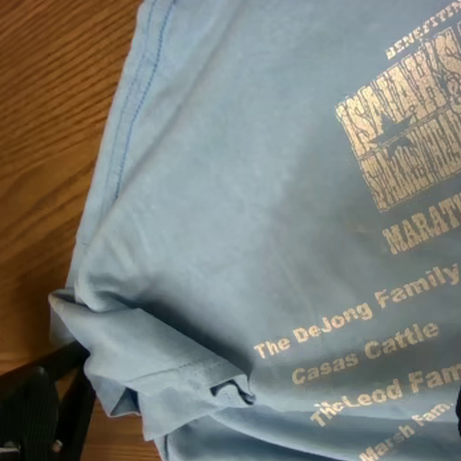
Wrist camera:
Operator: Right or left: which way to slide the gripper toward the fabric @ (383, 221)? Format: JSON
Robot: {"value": "right"}
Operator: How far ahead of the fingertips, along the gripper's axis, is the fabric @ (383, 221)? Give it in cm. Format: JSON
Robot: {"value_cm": 10}
